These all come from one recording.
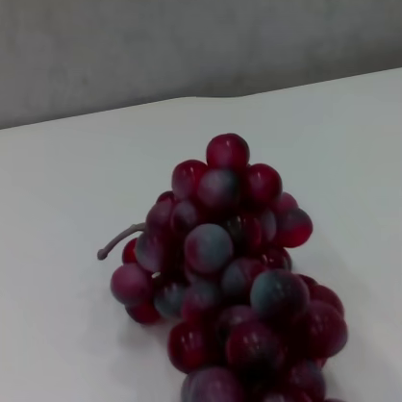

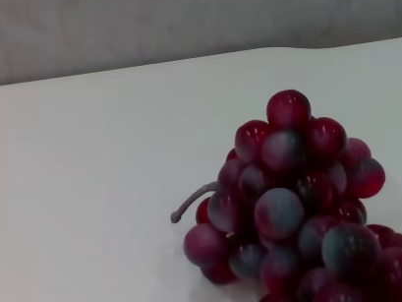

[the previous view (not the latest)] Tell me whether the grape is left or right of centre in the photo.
left

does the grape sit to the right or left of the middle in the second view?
right

